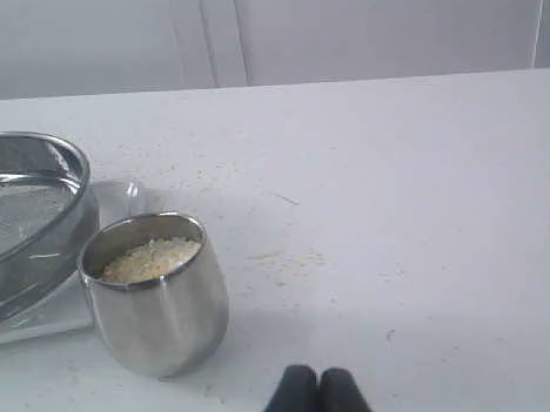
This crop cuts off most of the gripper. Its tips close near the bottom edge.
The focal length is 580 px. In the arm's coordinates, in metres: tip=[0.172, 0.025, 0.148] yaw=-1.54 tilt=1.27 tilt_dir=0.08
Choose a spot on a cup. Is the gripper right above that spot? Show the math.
Cup: pixel (162, 299)
Going straight down, the gripper lands: below the image
Error right in the image ≈ -0.092 m
Error up in the image ≈ 0.146 m
Image right, in the arm's axes = (cos(yaw), sin(yaw)) = (cos(-1.54), sin(-1.54)) = (0.031, -1.000)
Image up, in the arm's axes = (-sin(yaw), cos(yaw)) = (1.000, 0.031)
Move = error right · image right + error up · image up = -0.092 · (0.031, -1.000) + 0.146 · (1.000, 0.031) = (0.143, 0.097) m
Goal = tip + move = (0.172, 0.025) + (0.143, 0.097) = (0.315, 0.122) m
Length of the move = √(0.143² + 0.097²) = 0.173 m
Lined up (within 0.02 m)? 0.173 ≥ 0.02, so no
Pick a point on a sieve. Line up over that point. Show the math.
Sieve: pixel (9, 223)
Going straight down, the gripper lands: below the image
Error right in the image ≈ -0.276 m
Error up in the image ≈ 0.326 m
Image right, in the arm's axes = (cos(yaw), sin(yaw)) = (cos(-1.54), sin(-1.54)) = (0.031, -1.000)
Image up, in the arm's axes = (-sin(yaw), cos(yaw)) = (1.000, 0.031)
Move = error right · image right + error up · image up = -0.276 · (0.031, -1.000) + 0.326 · (1.000, 0.031) = (0.317, 0.286) m
Goal = tip + move = (0.172, 0.025) + (0.317, 0.286) = (0.489, 0.311) m
Length of the move = √(0.317² + 0.286²) = 0.427 m
Already lined up (within 0.02 m)? 0.427 ≥ 0.02, so no
